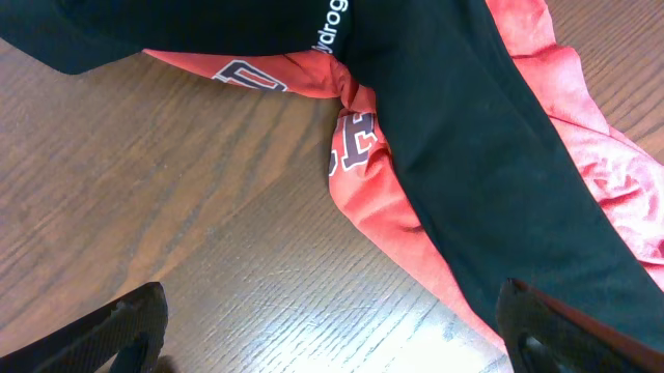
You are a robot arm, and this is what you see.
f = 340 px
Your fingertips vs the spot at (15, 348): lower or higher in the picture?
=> Higher.
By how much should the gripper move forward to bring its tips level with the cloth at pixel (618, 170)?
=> 16.1 centimeters.
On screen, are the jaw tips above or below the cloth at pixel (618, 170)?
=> Below.
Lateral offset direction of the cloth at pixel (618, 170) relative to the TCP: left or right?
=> Right.
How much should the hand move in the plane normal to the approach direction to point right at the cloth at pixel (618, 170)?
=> Right by 21.6 centimeters, down by 2.2 centimeters.
